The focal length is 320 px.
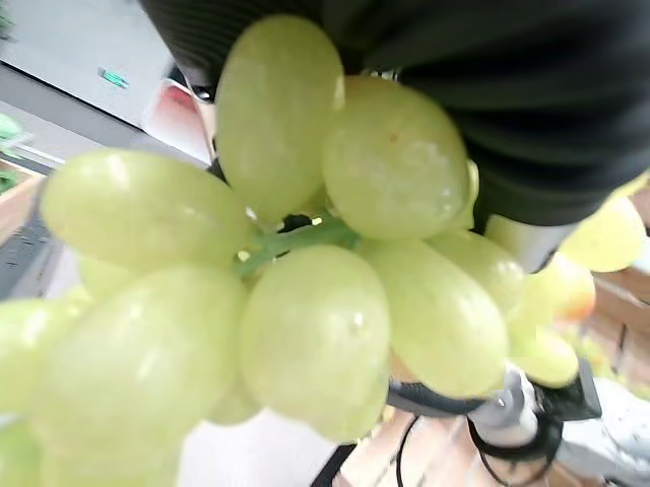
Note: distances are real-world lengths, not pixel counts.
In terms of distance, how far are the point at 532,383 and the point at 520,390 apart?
2.1 cm

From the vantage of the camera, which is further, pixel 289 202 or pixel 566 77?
pixel 289 202

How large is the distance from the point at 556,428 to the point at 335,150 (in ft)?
0.98

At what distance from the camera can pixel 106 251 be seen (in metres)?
0.06

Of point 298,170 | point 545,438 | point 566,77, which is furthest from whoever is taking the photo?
point 545,438

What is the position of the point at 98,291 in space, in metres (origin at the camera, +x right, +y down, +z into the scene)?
(-0.050, 0.006, 0.068)

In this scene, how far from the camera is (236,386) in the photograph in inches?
2.51

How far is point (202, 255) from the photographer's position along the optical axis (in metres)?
0.07

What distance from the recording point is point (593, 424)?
266 mm

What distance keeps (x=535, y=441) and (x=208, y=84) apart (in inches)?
12.47

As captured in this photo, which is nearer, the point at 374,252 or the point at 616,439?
the point at 374,252

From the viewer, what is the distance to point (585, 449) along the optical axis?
0.862ft

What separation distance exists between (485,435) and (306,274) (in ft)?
0.92

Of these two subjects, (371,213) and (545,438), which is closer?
(371,213)

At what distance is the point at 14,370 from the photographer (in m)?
0.06

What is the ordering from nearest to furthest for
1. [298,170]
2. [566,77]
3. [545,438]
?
[566,77] < [298,170] < [545,438]

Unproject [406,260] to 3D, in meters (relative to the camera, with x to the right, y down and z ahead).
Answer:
(0.016, 0.000, 0.066)

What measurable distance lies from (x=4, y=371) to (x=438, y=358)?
8.5 centimetres

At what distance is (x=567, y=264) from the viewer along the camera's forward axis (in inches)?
4.37

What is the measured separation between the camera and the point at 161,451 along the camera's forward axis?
0.185ft

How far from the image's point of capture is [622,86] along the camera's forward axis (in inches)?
1.67

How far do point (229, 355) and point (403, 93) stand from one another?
0.06 m

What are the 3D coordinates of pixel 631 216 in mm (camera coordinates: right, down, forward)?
(112, -17, 119)
